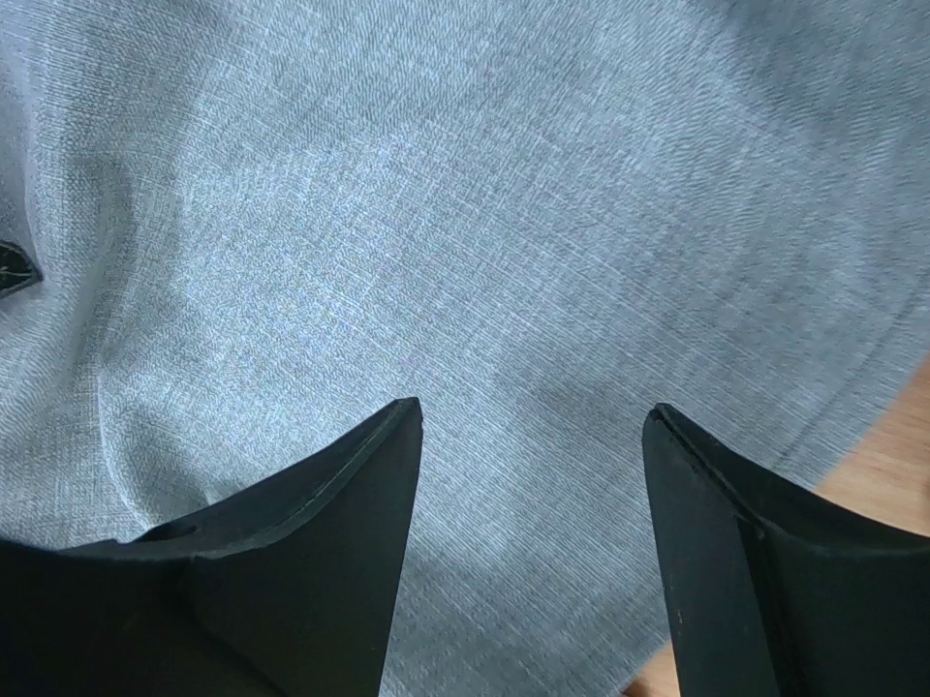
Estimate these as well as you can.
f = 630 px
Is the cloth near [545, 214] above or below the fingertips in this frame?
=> above
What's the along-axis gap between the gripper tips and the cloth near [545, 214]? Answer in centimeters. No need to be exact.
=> 6 cm
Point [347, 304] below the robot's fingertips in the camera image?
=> no
